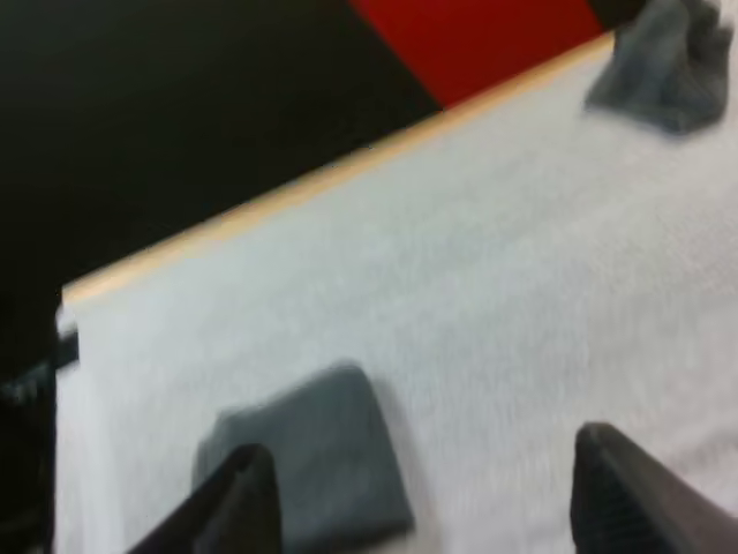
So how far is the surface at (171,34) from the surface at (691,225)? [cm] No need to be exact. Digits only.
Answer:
68
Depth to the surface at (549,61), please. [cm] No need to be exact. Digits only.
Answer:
102
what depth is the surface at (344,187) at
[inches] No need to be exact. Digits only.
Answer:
36
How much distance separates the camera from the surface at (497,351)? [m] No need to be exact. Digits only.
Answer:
0.58
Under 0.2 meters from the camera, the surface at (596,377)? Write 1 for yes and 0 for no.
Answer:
0
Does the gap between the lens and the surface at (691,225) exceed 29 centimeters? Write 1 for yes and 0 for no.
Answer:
1
